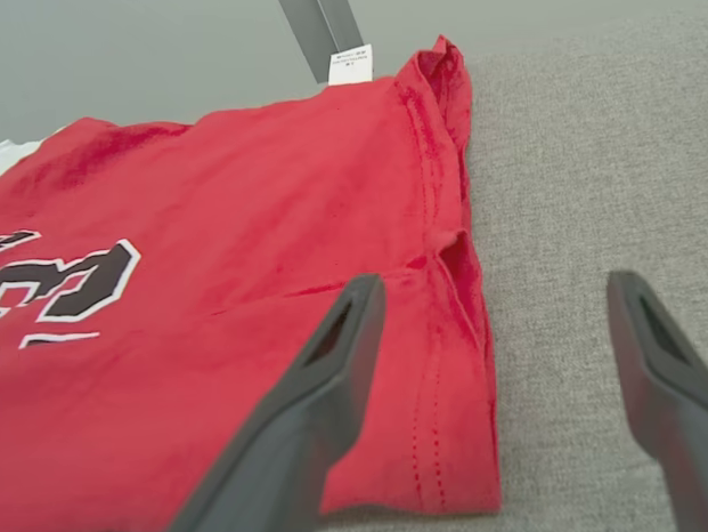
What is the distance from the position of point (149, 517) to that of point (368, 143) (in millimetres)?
157

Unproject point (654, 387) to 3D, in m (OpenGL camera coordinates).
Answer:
(0.043, -0.018, -0.074)

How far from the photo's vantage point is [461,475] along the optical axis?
12.8 centimetres

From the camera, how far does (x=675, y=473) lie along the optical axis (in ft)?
0.227

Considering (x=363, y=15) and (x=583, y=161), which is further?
(x=363, y=15)

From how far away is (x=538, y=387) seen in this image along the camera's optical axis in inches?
5.77

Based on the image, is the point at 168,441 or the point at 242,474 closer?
the point at 242,474

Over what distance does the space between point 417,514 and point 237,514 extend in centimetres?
8.3

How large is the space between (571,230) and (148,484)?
146 millimetres

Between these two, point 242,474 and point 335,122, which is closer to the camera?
point 242,474

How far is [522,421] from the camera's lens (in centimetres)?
14.2

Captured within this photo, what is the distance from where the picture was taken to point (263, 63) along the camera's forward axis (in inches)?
27.40

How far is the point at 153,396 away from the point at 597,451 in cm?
13.2

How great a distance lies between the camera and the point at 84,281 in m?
0.253

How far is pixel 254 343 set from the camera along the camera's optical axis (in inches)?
7.33

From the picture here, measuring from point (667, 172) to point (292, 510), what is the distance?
17.7cm

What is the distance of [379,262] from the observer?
0.646 ft

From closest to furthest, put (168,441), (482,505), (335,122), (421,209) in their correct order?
1. (482,505)
2. (168,441)
3. (421,209)
4. (335,122)

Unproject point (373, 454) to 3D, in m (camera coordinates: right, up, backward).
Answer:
(0.005, -0.045, -0.136)

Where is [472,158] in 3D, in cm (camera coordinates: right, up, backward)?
(5.0, 4.6, -23.3)

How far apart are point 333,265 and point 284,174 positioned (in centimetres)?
6.8

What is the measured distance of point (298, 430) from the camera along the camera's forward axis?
0.077 meters

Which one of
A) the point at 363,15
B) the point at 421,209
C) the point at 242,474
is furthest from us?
the point at 363,15
